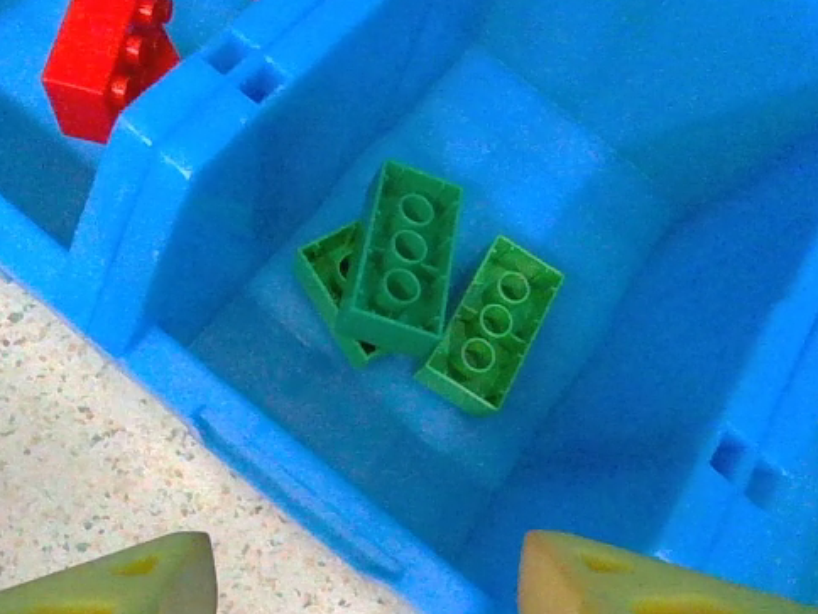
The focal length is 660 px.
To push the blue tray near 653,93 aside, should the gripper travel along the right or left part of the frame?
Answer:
right
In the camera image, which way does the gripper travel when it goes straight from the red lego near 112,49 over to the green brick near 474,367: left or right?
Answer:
right
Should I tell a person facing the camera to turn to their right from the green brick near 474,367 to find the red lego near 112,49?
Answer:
yes
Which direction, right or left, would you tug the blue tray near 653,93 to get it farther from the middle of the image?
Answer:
right
